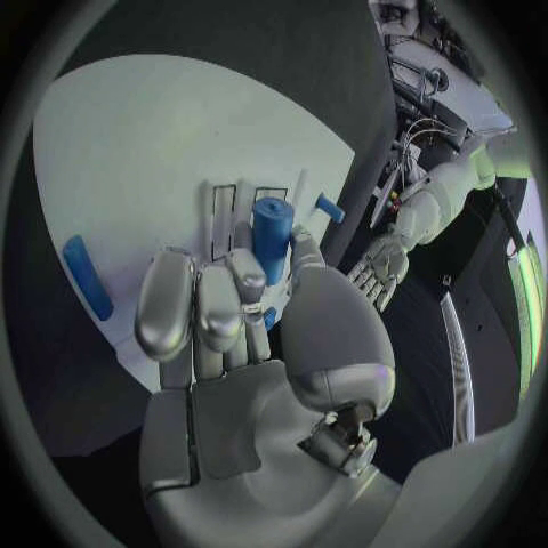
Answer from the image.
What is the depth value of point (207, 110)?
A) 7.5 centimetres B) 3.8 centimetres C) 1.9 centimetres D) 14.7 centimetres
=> A
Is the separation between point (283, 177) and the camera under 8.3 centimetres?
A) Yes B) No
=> B
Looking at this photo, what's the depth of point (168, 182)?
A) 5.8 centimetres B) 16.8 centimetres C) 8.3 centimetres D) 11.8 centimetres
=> C
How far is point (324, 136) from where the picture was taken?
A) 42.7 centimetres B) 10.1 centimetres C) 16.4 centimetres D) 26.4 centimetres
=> C
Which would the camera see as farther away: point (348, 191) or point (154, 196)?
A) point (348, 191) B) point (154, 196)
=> A
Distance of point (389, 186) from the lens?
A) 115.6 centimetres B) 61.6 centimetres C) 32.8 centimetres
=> A
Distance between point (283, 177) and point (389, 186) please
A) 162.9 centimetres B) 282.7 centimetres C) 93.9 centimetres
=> A
